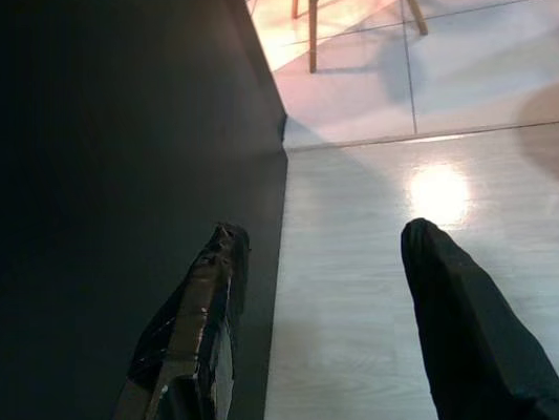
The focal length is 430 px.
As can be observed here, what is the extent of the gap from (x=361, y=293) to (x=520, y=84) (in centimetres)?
65.4

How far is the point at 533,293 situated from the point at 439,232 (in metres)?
0.789

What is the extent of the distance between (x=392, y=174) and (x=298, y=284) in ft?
1.085

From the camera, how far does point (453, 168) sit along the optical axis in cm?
94.4

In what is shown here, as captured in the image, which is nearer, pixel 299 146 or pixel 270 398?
pixel 270 398

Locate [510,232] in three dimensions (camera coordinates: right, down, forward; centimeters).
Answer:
(44.4, 4.4, 82.9)

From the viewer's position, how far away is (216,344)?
0.071 metres

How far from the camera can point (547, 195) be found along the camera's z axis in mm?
849

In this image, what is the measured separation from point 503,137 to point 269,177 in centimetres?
53.1

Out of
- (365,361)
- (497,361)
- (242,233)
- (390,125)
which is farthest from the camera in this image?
(390,125)

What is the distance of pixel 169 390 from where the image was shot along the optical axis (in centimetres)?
6.2

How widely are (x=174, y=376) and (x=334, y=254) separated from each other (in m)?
0.861

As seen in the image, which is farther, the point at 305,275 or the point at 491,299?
the point at 305,275

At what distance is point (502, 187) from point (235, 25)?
24.83 inches

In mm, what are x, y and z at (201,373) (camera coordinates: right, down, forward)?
(-12, 25, 66)

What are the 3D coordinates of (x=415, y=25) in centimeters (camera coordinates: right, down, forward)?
(40.7, -55.1, 127.4)

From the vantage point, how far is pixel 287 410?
2.514 feet

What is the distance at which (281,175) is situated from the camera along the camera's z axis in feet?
3.369

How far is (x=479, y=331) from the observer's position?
6.9 centimetres

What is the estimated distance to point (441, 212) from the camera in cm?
89.2

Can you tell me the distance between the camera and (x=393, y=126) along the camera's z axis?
3.499 feet

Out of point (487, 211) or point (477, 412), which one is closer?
point (477, 412)

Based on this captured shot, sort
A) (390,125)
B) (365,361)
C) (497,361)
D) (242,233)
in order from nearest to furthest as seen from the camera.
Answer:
(497,361) < (242,233) < (365,361) < (390,125)
